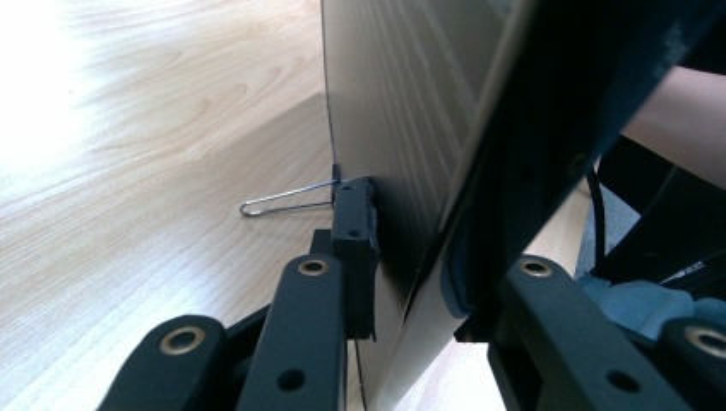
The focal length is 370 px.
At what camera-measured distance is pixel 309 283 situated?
7.2 centimetres

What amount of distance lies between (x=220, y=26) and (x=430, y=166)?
400 mm

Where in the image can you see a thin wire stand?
(286,201)

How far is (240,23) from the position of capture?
40.0 cm

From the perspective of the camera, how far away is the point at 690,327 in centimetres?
6.2

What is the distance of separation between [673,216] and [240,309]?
443 millimetres

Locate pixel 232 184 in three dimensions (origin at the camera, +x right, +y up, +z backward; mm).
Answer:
(-98, 16, -277)

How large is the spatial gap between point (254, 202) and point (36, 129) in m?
0.151

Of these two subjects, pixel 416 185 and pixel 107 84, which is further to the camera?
pixel 107 84

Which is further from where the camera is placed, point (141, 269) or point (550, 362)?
point (141, 269)

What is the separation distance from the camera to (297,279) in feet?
0.240

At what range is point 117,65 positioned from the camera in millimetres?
306

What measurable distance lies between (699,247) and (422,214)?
49.0cm

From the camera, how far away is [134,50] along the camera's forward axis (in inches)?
12.70

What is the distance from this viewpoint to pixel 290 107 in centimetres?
34.8

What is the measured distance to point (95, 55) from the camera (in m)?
0.304

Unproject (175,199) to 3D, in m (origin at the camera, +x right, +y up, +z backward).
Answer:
(-0.129, 0.004, -0.254)

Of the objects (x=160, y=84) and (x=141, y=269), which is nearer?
(x=141, y=269)
